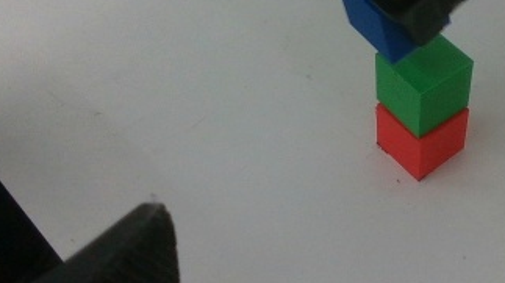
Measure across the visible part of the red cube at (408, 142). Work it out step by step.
Real size: about 6.8 cm
Edges: (377, 141), (463, 145)
Apparent size = sqrt((463 - 377)^2 + (145 - 141)^2) = 86 px
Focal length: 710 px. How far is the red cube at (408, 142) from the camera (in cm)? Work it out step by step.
Distance from the camera = focal length * real size / apparent size = 710 * 6.8 / 86 = 56.1 cm
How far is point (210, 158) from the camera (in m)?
0.570
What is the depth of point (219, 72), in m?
0.628
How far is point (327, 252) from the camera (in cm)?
51.3
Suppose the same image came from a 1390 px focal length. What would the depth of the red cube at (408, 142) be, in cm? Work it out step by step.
Distance from the camera = focal length * real size / apparent size = 1390 * 6.8 / 86 = 109.9 cm
